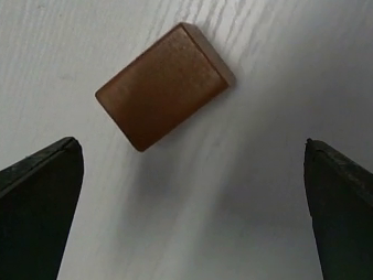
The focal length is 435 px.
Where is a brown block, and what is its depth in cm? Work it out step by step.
Pixel: (164, 86)
Opposite edges: (140, 54), (188, 117)
Size in pixels = √((188 - 140)² + (117 - 54)²) = 79 px
True size ≈ 3.0 cm
Distance from the camera = focal length × true size / size in pixels = 435 × 3.0 / 79 = 16.5 cm
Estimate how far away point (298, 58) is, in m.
0.181
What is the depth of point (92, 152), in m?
0.201
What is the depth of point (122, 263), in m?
0.207
